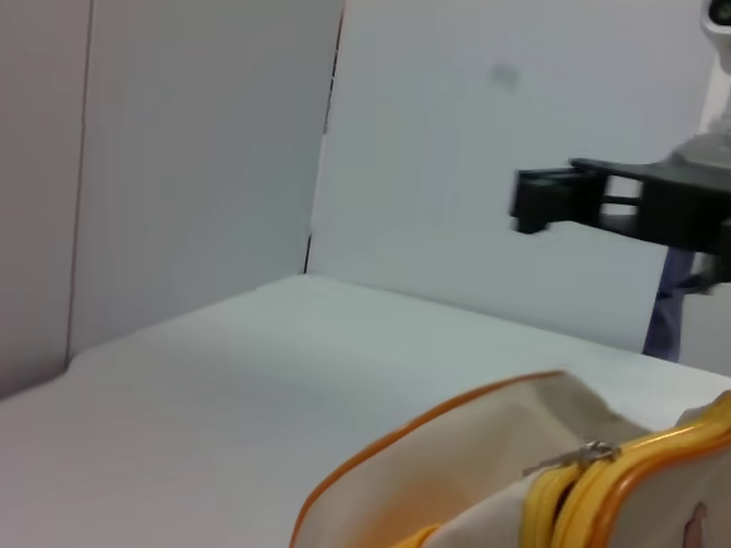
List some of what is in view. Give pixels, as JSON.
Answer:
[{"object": "bag", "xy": [504, 480]}]

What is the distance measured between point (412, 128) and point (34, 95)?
0.485 m

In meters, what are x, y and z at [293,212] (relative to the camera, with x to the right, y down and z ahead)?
(-0.086, -0.073, 0.916)

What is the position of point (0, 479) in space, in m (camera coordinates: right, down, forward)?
(-0.200, 0.113, 0.429)

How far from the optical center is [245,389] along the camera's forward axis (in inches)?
23.22

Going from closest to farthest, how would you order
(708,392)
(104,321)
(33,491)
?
(33,491), (104,321), (708,392)

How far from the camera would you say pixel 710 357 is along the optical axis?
85.0 centimetres

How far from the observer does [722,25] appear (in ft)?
1.281

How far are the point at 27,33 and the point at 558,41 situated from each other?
55.4cm

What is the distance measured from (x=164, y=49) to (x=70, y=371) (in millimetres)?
265

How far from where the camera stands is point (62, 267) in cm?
56.9

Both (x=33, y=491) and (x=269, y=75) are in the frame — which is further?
(x=269, y=75)

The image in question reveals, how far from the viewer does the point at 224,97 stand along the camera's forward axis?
0.720 meters

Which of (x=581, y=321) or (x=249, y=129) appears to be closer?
(x=249, y=129)

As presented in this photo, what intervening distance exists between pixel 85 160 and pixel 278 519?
0.304 meters

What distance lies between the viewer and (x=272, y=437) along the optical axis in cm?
51.9

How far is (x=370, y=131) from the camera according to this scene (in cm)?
92.5

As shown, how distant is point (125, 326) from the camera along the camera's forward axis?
659 mm
